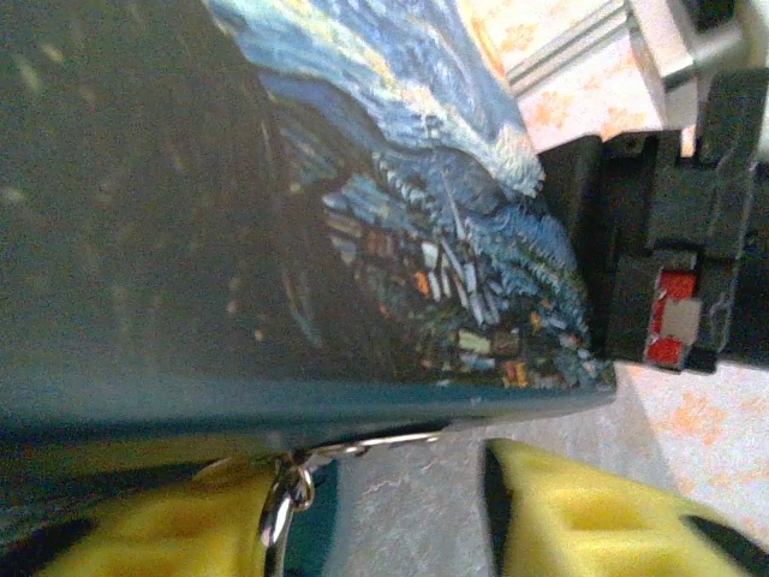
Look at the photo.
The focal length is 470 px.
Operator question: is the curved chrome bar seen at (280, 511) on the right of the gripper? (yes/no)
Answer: No
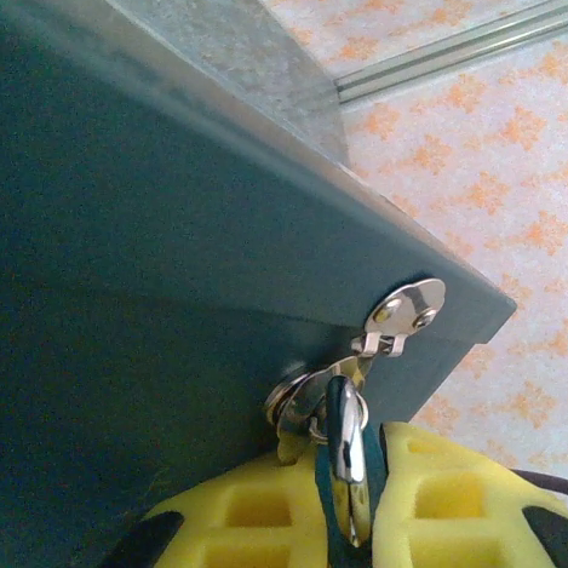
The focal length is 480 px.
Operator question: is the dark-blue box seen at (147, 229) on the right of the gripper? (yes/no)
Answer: No
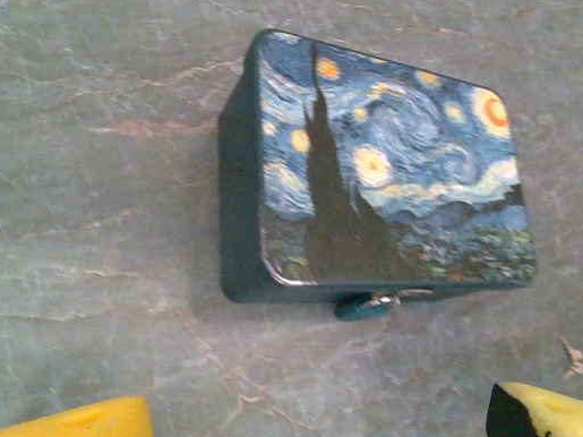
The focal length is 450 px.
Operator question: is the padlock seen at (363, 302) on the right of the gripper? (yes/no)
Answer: Yes
